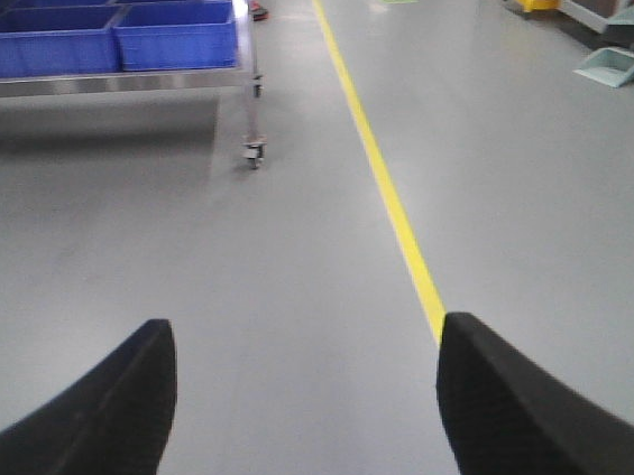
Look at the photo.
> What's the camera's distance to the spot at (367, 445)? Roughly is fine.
Approximately 120 cm.
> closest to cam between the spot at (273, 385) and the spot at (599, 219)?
The spot at (273, 385).
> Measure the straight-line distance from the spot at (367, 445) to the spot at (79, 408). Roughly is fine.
Approximately 120 cm.
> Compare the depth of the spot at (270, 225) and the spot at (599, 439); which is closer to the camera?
The spot at (599, 439).
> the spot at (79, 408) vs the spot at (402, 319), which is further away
The spot at (402, 319).
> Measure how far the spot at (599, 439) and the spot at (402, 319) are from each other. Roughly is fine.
Approximately 120 cm.
